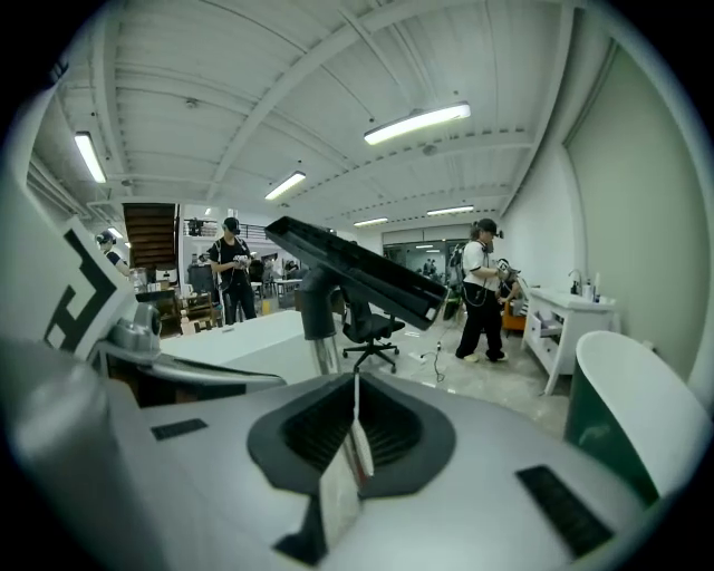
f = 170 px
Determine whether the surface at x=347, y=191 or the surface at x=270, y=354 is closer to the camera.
the surface at x=270, y=354

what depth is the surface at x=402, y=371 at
~1.52 m

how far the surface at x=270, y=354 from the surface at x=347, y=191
~3.83 m

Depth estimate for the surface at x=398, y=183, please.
~3.32 m

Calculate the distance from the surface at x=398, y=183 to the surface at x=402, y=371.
~3.64 m

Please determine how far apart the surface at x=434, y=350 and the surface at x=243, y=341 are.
~1.97 m

